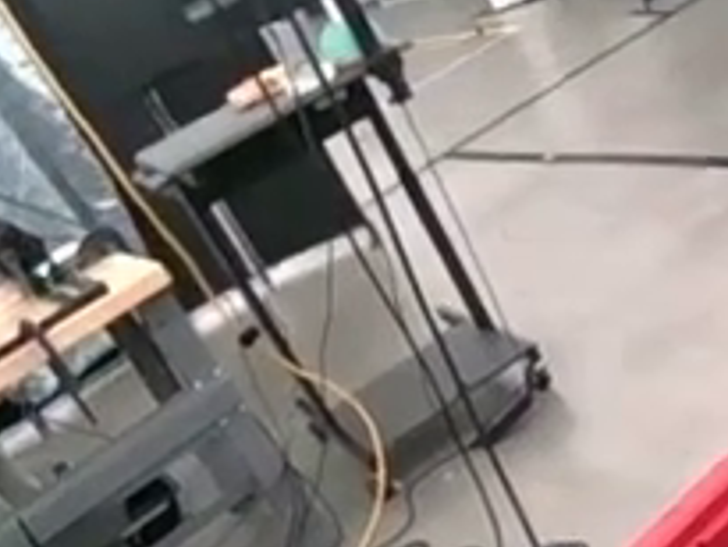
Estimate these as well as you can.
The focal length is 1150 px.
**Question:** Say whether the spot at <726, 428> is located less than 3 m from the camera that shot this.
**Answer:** Yes

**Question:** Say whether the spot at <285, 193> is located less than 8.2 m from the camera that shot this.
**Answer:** Yes

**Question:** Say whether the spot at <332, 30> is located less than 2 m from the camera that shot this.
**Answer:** No

